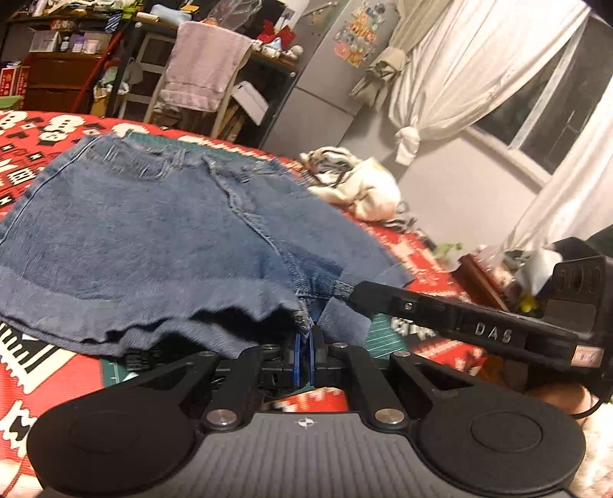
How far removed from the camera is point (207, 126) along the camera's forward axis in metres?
1.377

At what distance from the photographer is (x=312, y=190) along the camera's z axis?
20.56 inches

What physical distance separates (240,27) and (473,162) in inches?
61.19

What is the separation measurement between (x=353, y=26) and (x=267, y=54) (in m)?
0.527

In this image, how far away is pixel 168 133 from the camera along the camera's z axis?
17.48 inches

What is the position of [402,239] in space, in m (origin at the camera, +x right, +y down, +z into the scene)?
(0.204, -0.062, 0.595)

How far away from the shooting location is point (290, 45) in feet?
4.438

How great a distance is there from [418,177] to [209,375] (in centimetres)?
160.0

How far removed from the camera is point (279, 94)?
1455 millimetres

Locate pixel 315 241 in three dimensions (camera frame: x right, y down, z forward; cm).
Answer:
(0.9, -3.3, 35.2)

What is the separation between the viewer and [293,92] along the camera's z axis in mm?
1417

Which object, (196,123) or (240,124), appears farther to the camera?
(240,124)

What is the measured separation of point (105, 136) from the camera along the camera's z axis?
0.851ft

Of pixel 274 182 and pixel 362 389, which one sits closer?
pixel 362 389

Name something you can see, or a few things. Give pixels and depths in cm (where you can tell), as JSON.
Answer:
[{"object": "pink towel", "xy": [203, 65], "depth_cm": 86.0}, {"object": "dark window", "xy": [556, 115]}, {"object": "grey fridge", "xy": [326, 77], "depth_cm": 140.3}, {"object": "red patterned blanket", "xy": [23, 161]}]

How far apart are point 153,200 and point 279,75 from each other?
154.8cm

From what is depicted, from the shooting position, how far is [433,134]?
4.212 feet

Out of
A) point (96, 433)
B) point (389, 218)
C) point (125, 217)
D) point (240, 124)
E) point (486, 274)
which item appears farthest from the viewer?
point (240, 124)
